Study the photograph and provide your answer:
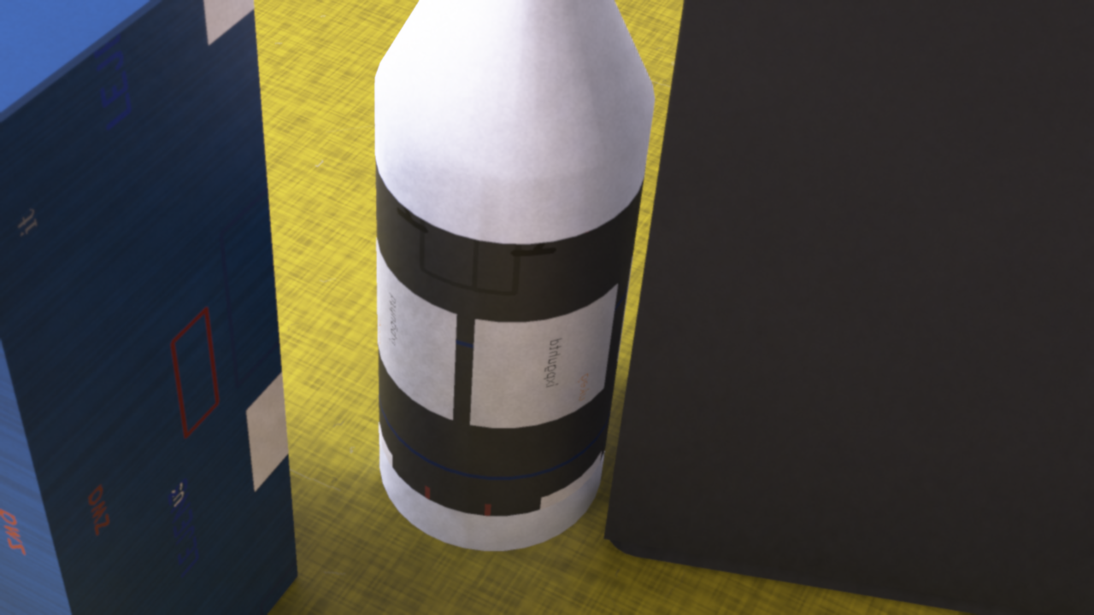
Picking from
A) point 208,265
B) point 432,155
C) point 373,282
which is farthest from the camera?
point 373,282

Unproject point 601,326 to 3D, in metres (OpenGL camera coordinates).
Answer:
(0.013, -0.005, -0.369)

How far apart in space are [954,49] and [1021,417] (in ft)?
0.357

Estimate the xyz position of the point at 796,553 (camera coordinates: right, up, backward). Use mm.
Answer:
(64, -62, -397)

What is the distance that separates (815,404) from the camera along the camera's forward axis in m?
0.342

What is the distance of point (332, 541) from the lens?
1.352ft

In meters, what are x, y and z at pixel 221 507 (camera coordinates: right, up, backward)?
(-0.072, -0.044, -0.347)

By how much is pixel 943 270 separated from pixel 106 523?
0.552ft

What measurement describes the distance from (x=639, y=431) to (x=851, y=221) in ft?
0.301

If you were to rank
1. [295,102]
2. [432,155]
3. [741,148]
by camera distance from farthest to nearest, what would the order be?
[295,102] > [432,155] > [741,148]

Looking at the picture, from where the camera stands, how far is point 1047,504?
0.359m

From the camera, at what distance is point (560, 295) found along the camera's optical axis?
0.351 meters

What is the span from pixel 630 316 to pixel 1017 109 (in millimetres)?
228

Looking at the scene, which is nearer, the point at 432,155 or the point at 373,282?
the point at 432,155

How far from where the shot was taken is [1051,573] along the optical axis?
384 millimetres

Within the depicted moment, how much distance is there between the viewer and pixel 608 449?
1.447 ft

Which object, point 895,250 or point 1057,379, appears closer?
point 895,250

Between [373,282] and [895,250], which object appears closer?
[895,250]

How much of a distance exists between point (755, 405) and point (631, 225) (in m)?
0.050

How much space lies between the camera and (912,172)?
27.8cm

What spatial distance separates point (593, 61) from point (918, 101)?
0.080 meters

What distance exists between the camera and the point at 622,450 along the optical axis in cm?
37.1

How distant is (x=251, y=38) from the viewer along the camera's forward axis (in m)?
0.284
